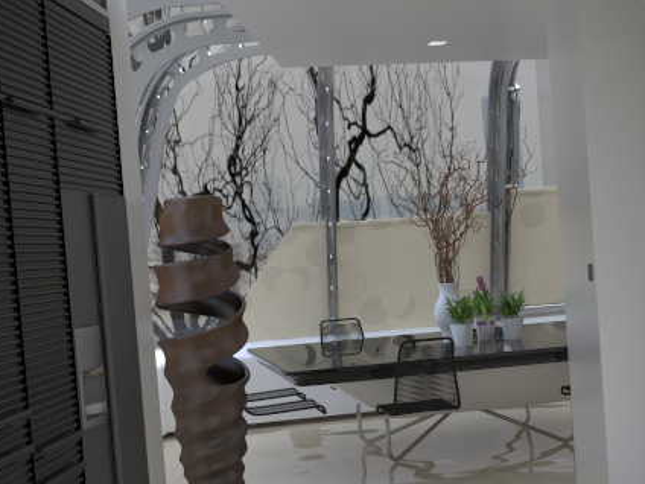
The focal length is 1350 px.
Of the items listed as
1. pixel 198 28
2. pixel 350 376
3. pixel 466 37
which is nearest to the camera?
pixel 350 376

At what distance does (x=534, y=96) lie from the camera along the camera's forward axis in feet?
39.7

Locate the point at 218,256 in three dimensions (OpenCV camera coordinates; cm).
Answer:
(-55, 8, 729)

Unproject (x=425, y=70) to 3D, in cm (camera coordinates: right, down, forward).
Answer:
(90, -148, 1178)

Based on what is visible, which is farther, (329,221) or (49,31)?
(329,221)

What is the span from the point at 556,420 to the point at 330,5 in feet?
14.1

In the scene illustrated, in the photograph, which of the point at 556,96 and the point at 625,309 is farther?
the point at 556,96

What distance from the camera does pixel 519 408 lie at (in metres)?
11.6

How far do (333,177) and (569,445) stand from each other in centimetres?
348

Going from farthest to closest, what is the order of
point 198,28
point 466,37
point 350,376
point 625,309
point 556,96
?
point 198,28 > point 466,37 > point 350,376 > point 556,96 > point 625,309

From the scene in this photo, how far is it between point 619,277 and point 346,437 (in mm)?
5693

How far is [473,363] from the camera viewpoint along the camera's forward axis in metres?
8.64

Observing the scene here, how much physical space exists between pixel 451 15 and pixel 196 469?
10.7ft

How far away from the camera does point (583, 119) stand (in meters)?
5.36

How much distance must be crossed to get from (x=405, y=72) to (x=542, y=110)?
136 cm

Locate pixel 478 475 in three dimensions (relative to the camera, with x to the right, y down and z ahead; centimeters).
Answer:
(98, 148, 844)

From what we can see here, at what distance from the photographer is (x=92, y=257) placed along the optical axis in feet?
19.0

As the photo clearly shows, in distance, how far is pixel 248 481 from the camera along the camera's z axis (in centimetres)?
899

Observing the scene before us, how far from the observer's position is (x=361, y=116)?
1190 cm

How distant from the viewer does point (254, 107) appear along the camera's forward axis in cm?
1171

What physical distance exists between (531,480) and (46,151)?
4.06 meters

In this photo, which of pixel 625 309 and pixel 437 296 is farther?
pixel 437 296

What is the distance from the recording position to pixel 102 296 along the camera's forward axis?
5.86 m
